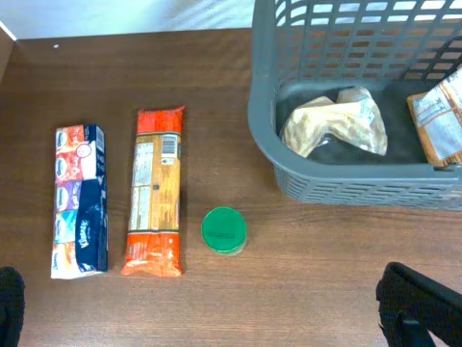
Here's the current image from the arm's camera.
[request] Right or left: which way to slide the gripper toward the packet located at (x=152, y=251)?
[reply] Left.
[request] The gripper needs to line up with the green-lidded jar; what side-to-side move does that take?
[reply] Right 0.7 centimeters.
[request] Still short of the green-lidded jar after the jaws advance 50 centimeters straight ahead?
[reply] No.
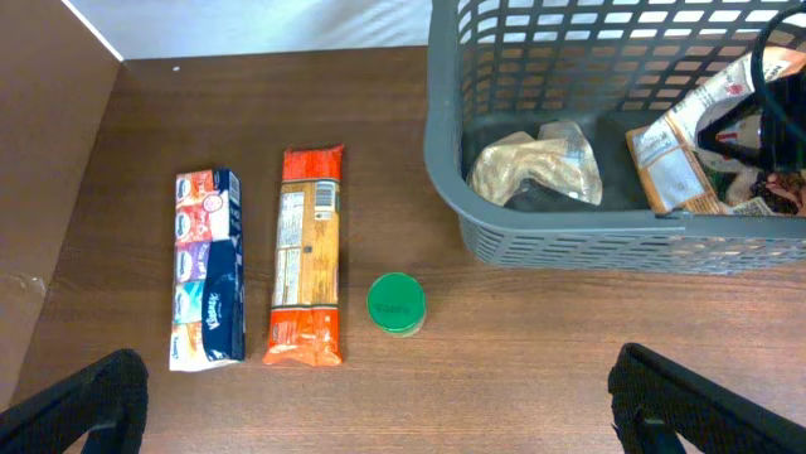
[request] Right or left: which way to slide the gripper toward the orange snack bag located at (x=304, y=322)?
[reply] Left.
[request] The gripper needs to line up with the green-lidded jar; what side-to-side move does that take?
[reply] Left 0.9 centimeters.
[request] Still short of the green-lidded jar after the jaws advance 20 centimeters straight ahead?
[reply] Yes.
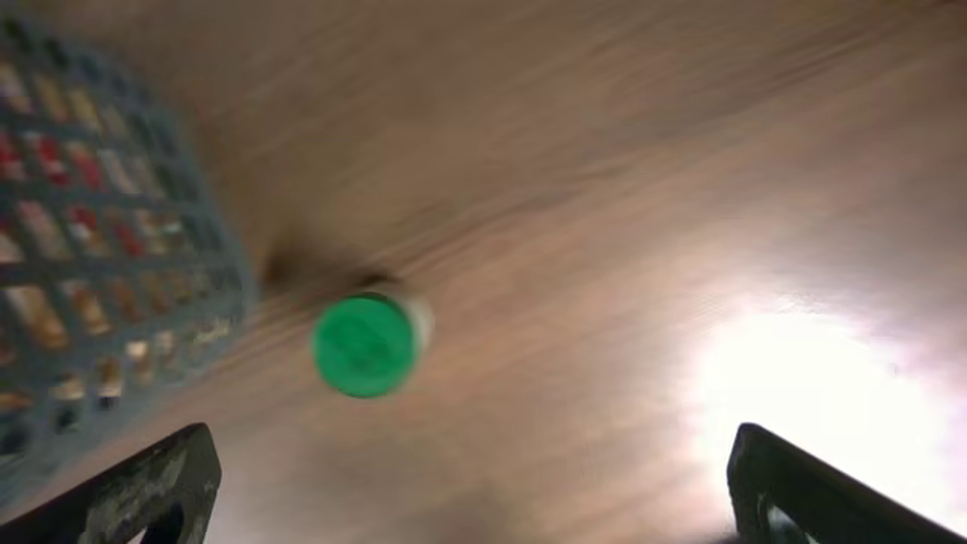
[request] Right or left: which way to slide the gripper toward the ribbed green plastic lid?
[reply] Left.
[request] Still short of the ribbed green plastic lid after the jaws advance 40 centimeters straight ahead?
[reply] No.
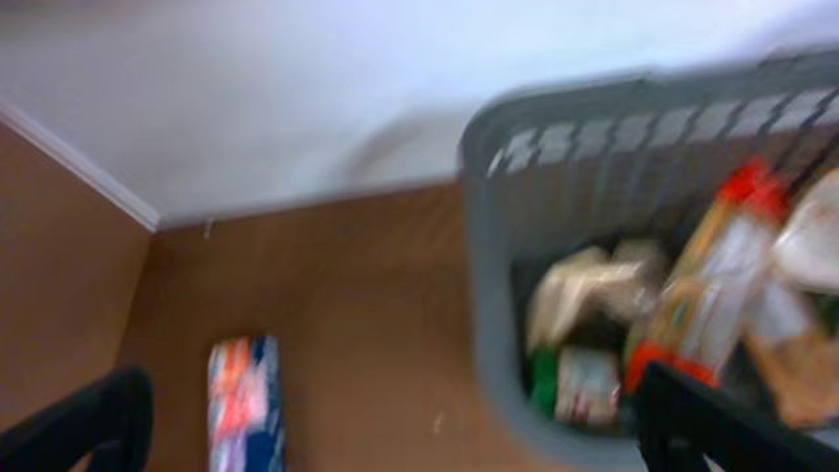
[request] Right or left: which way to slide the gripper toward the basket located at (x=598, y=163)?
[reply] Right.
[request] Still short of the basket after the jaws advance 45 centimeters straight ahead?
[reply] No.
